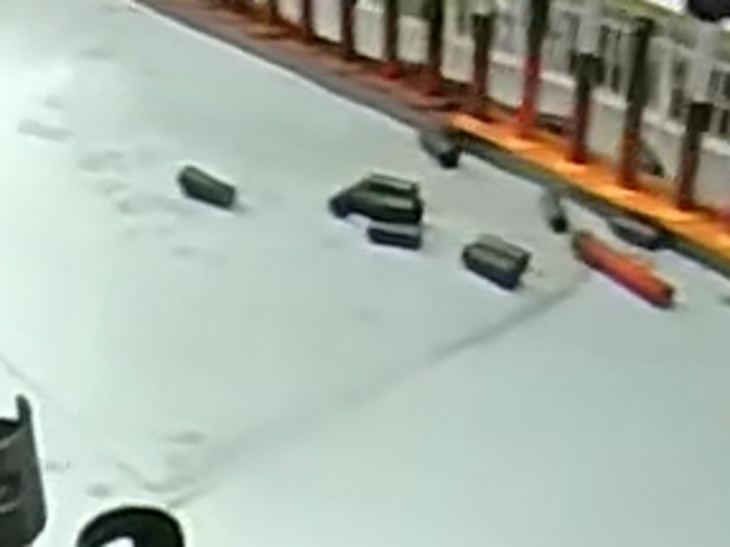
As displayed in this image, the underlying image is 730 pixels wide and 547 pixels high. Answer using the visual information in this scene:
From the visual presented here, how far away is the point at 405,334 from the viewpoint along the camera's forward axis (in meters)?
1.28

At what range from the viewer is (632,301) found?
130.7 centimetres

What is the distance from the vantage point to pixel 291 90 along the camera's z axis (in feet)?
5.42

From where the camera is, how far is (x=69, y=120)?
63.48 inches

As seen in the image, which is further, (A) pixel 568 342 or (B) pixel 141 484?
(A) pixel 568 342

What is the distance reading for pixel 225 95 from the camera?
5.397 ft

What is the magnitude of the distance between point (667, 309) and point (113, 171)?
511 mm

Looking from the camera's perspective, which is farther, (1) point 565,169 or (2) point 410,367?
(1) point 565,169

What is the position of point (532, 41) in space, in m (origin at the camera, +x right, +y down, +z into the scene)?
(0.143, -0.201, 1.458)

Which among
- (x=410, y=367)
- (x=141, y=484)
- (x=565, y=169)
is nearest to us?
(x=141, y=484)

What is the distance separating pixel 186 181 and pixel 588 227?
351 millimetres

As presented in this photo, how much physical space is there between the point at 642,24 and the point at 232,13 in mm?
538

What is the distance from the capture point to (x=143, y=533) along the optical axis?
648mm

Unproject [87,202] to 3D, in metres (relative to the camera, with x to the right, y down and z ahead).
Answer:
(-0.253, -0.066, 1.457)

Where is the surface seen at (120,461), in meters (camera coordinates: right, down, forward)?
(-0.167, 0.129, 1.087)

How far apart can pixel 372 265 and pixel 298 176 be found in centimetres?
15.7

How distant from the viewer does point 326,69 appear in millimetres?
1646

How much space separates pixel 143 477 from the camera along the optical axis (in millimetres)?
1076

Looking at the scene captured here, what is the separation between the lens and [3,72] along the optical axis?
1733 mm

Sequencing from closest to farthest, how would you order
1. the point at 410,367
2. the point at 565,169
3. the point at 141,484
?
the point at 141,484 < the point at 410,367 < the point at 565,169

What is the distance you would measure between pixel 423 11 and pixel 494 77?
10.2 cm

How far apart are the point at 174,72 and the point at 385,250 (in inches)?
17.02
